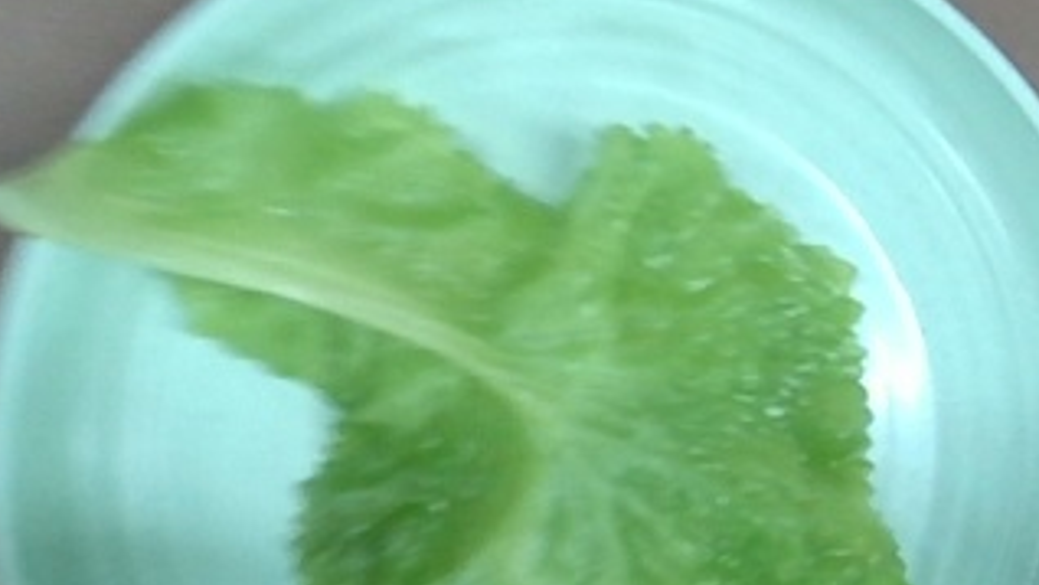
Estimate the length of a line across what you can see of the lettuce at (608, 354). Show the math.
Physical size ~ 10.6 cm
Edge pixels: (298, 548), (794, 239)
Size in the image = sqrt((794 - 298)**2 + (548 - 239)**2) = 584 px
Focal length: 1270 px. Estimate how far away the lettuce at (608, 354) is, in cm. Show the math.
Distance = focal length * physical size / size in the image = 1270 * 10.6 / 584 = 23.1 cm
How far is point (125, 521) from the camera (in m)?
0.220
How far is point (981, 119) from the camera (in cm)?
21.9
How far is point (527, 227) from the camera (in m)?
0.218
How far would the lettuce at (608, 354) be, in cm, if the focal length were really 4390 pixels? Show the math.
Distance = focal length * physical size / size in the image = 4390 * 10.6 / 584 = 79.7 cm
